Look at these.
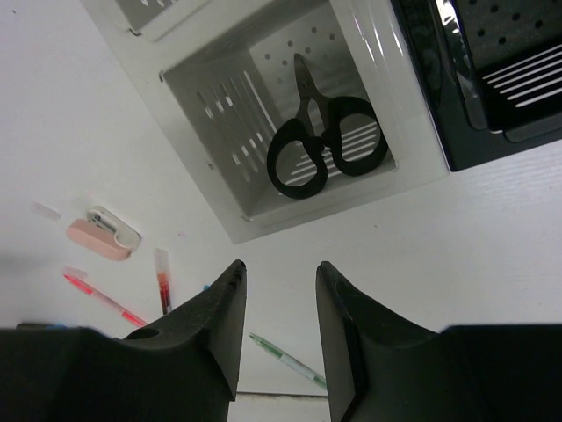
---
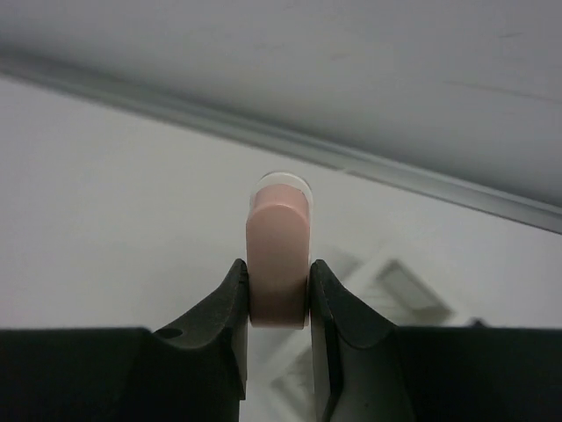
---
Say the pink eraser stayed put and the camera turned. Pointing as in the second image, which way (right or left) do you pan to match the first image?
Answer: Right.
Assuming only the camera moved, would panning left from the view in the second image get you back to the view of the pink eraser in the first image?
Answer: No.
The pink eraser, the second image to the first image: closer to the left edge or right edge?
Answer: Left edge.
